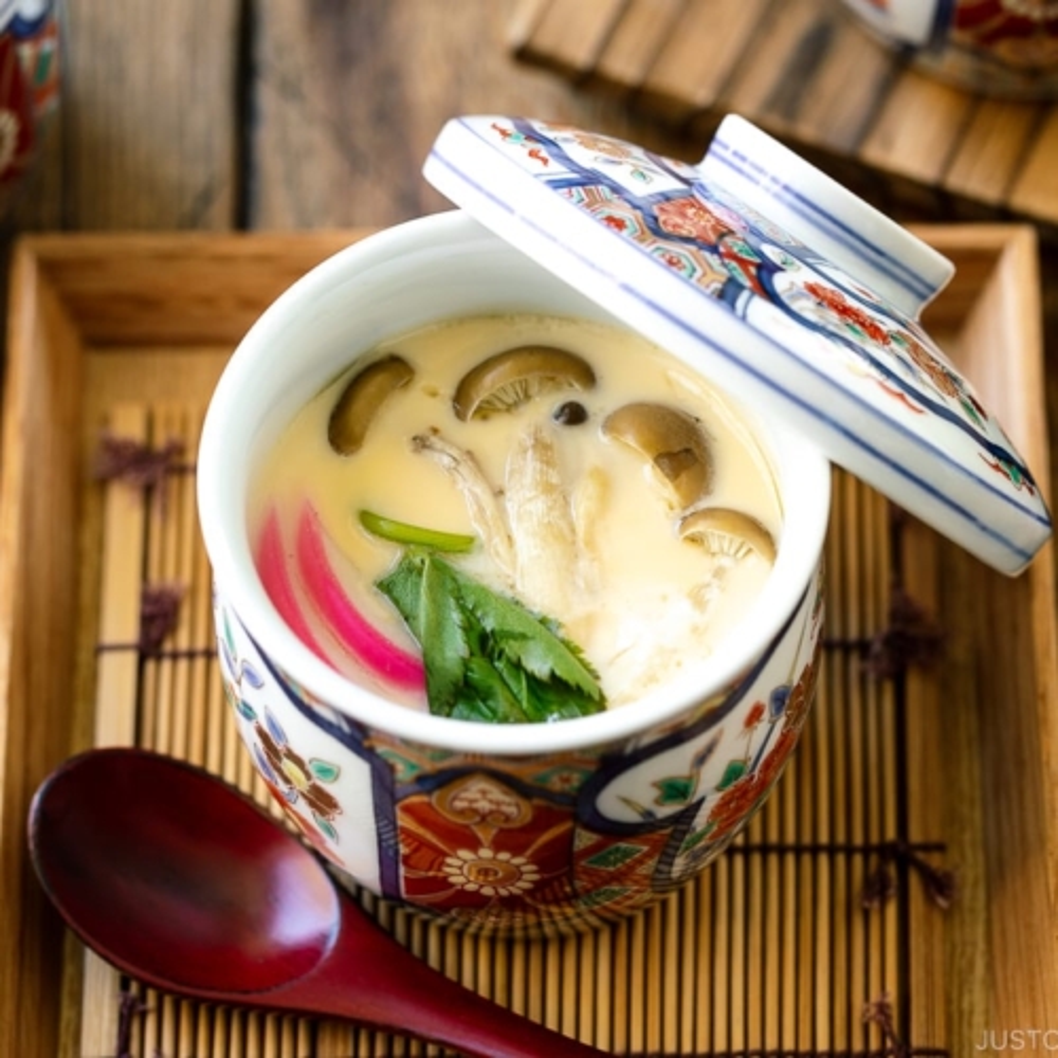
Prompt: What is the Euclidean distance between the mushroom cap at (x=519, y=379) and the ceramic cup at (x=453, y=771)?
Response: 70 millimetres

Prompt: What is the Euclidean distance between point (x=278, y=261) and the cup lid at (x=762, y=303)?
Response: 114 millimetres

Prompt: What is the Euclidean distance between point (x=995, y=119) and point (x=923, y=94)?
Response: 13 millimetres

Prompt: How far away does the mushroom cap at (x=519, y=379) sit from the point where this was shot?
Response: 363 millimetres

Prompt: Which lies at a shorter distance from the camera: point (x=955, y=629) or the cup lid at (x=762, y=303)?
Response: the cup lid at (x=762, y=303)

